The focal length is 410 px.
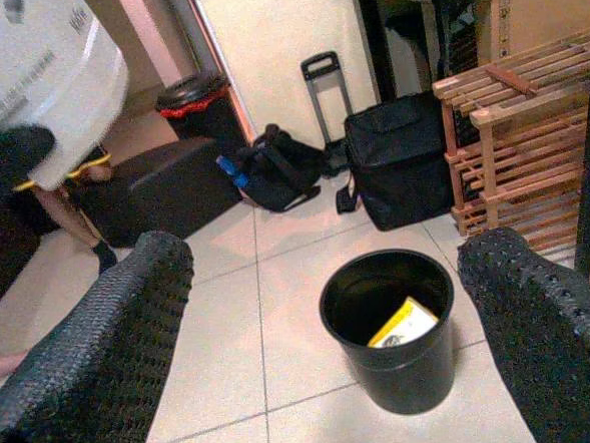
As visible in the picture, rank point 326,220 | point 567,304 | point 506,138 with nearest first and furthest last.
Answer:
point 567,304
point 506,138
point 326,220

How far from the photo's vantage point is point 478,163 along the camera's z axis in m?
0.926

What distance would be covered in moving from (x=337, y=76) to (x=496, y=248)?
154.9cm

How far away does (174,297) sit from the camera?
89mm

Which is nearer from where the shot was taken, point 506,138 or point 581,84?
point 581,84

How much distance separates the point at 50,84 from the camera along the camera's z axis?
195mm

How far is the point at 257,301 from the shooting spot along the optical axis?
1.188 meters

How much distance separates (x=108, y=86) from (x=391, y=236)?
106.4 centimetres

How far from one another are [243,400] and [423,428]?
0.402 metres

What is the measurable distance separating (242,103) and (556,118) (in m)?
1.069

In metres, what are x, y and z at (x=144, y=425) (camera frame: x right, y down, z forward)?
(-0.027, 0.036, 0.074)

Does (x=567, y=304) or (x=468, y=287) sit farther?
(x=468, y=287)

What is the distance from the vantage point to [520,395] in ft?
0.261

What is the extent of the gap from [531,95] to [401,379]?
55.4cm

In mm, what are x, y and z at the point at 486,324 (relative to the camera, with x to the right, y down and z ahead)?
(42, 23, 90)

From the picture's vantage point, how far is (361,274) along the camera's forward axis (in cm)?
84.5

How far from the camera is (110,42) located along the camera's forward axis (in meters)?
0.230

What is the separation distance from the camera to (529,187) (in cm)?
79.9

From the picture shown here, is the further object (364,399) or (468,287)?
(364,399)

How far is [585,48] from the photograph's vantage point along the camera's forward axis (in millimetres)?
784

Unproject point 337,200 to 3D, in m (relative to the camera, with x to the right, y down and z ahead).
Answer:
(0.145, -0.071, 1.404)

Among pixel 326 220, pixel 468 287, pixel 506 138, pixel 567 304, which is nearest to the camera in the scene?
pixel 567 304

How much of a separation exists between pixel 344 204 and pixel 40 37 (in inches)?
47.87
